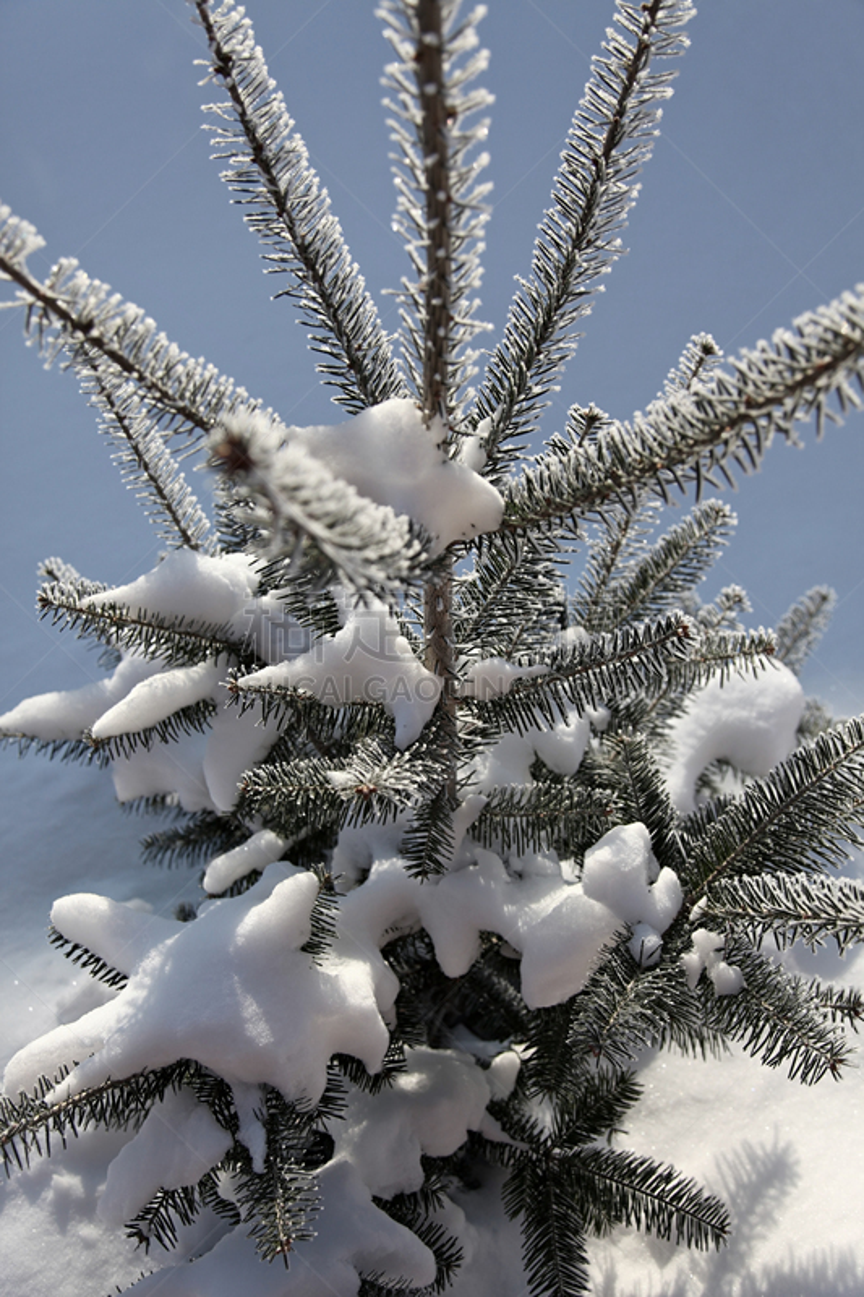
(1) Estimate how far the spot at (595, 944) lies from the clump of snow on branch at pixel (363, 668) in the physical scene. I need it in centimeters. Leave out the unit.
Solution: 26.6
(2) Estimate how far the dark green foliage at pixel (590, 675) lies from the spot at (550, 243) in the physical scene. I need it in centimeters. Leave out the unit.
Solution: 28.9
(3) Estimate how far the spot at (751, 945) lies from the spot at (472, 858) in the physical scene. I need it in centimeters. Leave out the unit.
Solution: 21.8
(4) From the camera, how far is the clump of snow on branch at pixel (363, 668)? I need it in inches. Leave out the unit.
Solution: 25.4
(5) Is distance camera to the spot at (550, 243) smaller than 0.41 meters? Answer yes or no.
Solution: No
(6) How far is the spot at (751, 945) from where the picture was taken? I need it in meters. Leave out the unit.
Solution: 0.679
